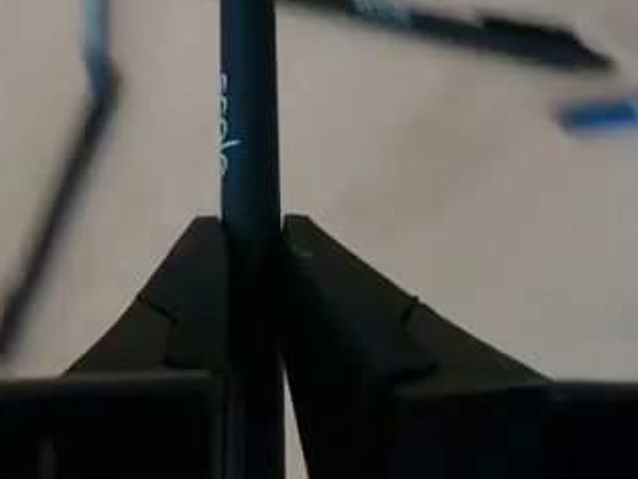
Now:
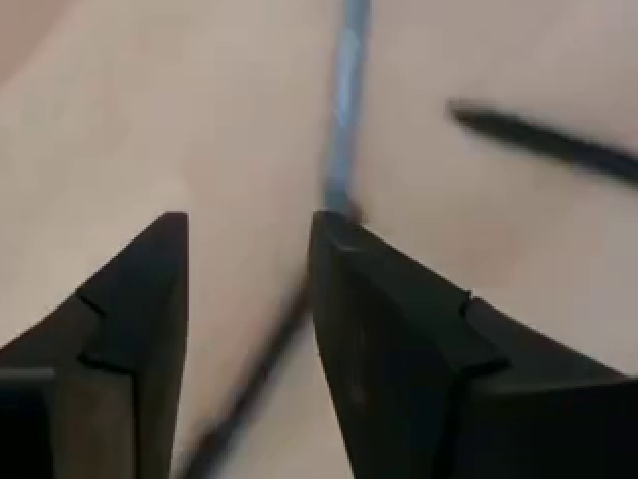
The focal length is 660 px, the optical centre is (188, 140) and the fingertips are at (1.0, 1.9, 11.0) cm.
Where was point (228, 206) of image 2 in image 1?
[9, 80]
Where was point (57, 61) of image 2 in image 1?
out of view
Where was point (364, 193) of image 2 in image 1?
[120, 54]
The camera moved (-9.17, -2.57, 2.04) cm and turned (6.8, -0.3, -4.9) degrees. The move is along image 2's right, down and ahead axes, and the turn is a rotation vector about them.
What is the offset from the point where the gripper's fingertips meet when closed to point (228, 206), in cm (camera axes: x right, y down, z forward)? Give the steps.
In image 1: (9, 80)
Lens distortion: small
Corrected for the turn = (9, 80) rotated by (-6.8, 0.3, 4.9) degrees = (16, 144)
Parallax in x = 16 - 228 = -212 px
Pixels from centre = 16 - 188 = -172 px
Depth = (focal length · move right - pixels from centre · move ahead) / parallax = (660 · (-9.17) - (-172) · 2.04) / (-212) = (-6052.2 - (-350.88)) / (-212) = -5701.32 / (-212) = 26.9 cm
Right of the camera = (x - centre x) · depth / focal length = (228 - 188) · 26.9 / 660 = 1.6 cm
Down from the camera = (y - centre y) · depth / focal length = (206 - 140) · 26.9 / 660 = 2.7 cm
Offset = (right, down, depth) - fingertips = (1.6, 2.7, 26.9) - (1.0, 1.9, 11.0) = (0.6, 0.8, 15.9) cm
Would the fingertips close on that exact spot? no
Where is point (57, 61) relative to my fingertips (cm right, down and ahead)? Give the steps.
In image 1: out of view, so can't triangulate
Depth ≈ 29.2 cm
Right of the camera = (x - centre x) · depth / focal length = (57 - 188) · 29.2 / 660 = -5.8 cm
Down from the camera = (y - centre y) · depth / focal length = (61 - 140) · 29.2 / 660 = -3.5 cm
Offset = (right, down, depth) - fingertips = (-5.8, -3.5, 29.2) - (1.0, 1.9, 11.0) = (-6.8, -5.4, 18.2) cm
Would the fingertips close on that exact spot? no
